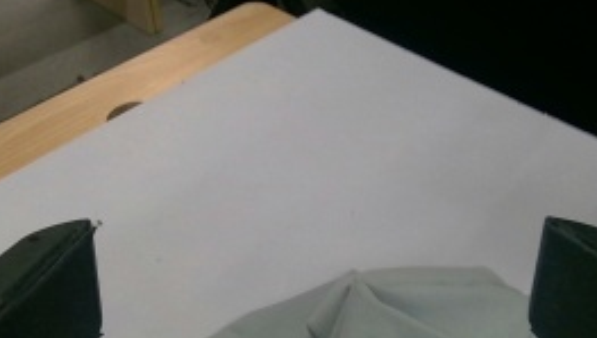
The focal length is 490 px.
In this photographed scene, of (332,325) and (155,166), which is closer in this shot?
(332,325)

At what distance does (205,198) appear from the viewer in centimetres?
37.1

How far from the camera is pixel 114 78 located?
50.8 centimetres

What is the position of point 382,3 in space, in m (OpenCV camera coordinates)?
(0.145, -0.288, 0.901)

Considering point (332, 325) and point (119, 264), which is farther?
point (119, 264)

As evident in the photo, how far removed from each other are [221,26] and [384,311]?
1.483ft

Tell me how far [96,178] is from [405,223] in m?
0.24

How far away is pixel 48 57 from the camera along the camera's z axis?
1510 millimetres

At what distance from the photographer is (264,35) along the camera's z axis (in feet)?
1.88

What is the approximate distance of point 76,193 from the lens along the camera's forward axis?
0.37 m

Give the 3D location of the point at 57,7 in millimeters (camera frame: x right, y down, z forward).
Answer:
(-846, -565, 1720)

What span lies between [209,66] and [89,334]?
1.405ft

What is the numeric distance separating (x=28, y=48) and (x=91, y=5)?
0.30m

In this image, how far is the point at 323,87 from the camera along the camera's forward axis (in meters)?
0.47

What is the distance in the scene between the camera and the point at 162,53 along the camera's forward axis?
541 mm

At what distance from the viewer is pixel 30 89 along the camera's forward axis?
4.582ft

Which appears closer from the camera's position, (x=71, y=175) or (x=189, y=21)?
(x=71, y=175)

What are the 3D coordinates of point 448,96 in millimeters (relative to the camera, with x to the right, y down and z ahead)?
(136, -65, 468)

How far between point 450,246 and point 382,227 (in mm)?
48

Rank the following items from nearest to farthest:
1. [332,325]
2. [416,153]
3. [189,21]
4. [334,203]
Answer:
[332,325] → [334,203] → [416,153] → [189,21]

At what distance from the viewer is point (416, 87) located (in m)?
0.48

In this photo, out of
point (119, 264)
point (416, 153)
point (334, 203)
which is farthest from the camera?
point (416, 153)

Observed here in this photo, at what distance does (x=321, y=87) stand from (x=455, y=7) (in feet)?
1.48
